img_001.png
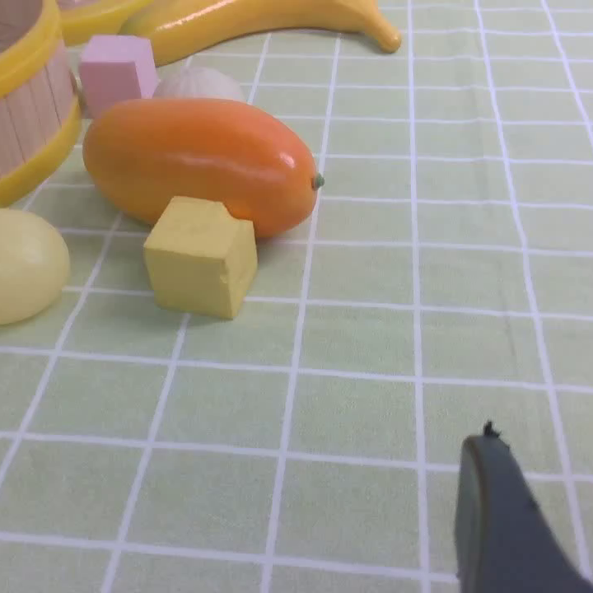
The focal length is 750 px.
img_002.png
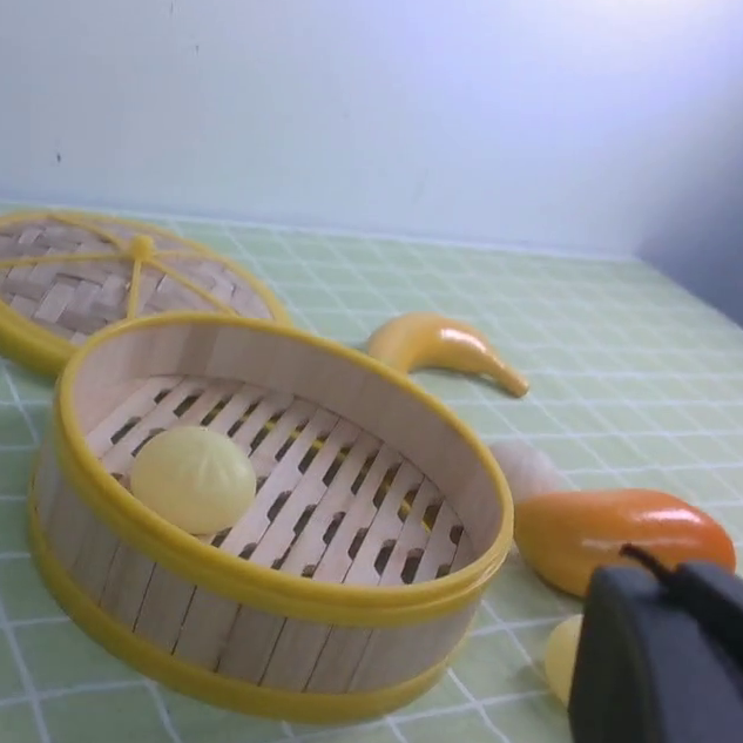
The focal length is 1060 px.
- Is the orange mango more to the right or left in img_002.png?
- right
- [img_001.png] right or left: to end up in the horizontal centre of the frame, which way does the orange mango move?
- right
